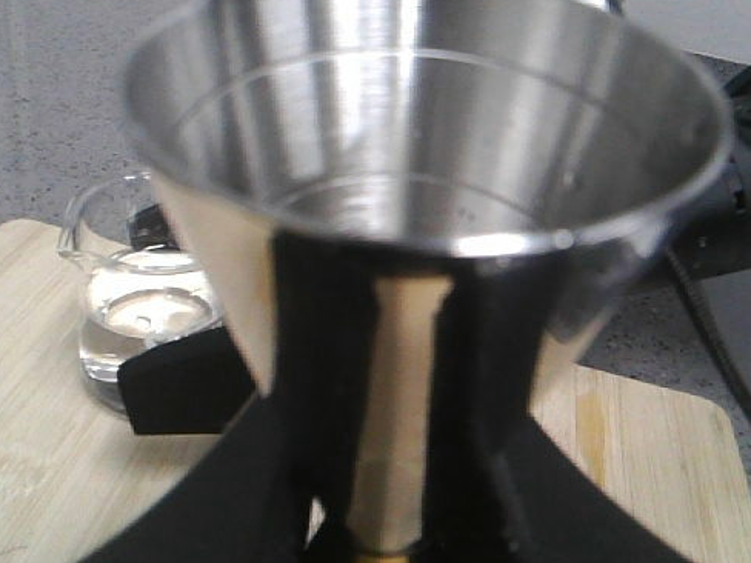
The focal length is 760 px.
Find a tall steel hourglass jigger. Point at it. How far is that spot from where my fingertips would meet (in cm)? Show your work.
Where the fingertips would meet: pixel (382, 395), depth ≈ 11.6 cm
Tall steel hourglass jigger: pixel (420, 171), depth ≈ 11.5 cm
Forward = object depth - fingertip depth = 11.5 - 11.6 = -0.1 cm
Right of the fingertips ≈ 0.6 cm
Down from the fingertips ≈ -3.4 cm
Straight-line distance = sqrt(forward^2 + right^2 + down^2) = sqrt((-0.1)^2 + 0.6^2 + (-3.4)^2) = 3.5 cm
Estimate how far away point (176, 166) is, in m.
0.061
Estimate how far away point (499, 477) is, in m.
0.072
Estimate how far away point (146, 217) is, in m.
0.243
